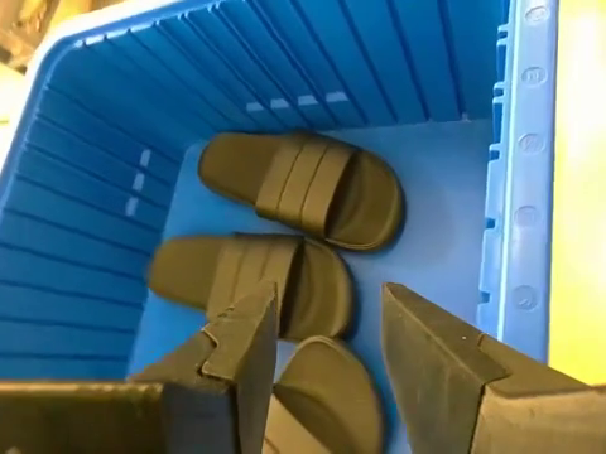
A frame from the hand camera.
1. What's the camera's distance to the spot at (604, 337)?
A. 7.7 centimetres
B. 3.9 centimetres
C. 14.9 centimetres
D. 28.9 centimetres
D
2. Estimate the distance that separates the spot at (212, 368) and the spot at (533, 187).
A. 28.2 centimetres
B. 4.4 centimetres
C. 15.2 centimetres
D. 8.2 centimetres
C
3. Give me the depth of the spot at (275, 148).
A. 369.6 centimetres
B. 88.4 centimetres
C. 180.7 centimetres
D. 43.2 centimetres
D
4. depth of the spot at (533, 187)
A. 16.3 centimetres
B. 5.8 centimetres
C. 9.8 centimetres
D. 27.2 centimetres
A
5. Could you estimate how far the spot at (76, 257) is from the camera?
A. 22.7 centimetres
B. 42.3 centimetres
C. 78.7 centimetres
B
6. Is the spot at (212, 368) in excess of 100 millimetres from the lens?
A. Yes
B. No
B
